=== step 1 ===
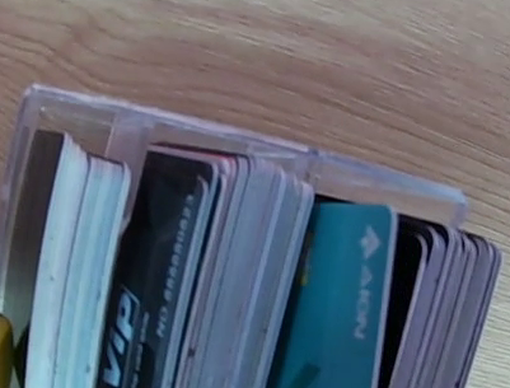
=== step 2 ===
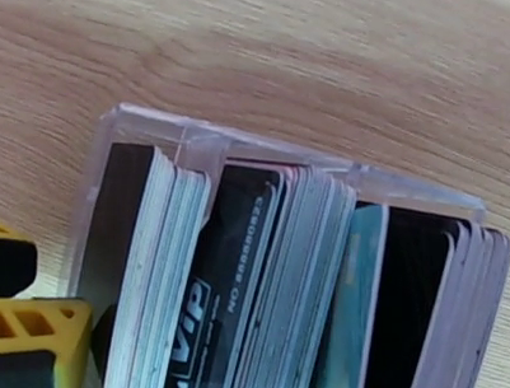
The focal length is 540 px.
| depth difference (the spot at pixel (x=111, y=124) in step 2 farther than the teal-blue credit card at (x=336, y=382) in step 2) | 6.9 centimetres |
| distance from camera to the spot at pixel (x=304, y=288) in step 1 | 9.7 centimetres |
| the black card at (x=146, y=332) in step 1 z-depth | 10.3 centimetres |
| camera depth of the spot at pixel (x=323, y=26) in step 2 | 18.7 centimetres |
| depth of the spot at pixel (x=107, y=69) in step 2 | 18.6 centimetres |
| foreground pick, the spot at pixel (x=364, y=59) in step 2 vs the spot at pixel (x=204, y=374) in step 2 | the spot at pixel (x=204, y=374) in step 2 |
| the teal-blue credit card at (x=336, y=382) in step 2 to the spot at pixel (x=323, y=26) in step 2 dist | 12.6 centimetres |
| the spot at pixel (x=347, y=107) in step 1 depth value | 16.3 centimetres |
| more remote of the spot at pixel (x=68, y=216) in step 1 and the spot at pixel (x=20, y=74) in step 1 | the spot at pixel (x=20, y=74) in step 1 |
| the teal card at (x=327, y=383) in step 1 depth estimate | 8.8 centimetres |
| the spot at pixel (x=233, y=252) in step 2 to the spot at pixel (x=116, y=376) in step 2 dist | 4.5 centimetres |
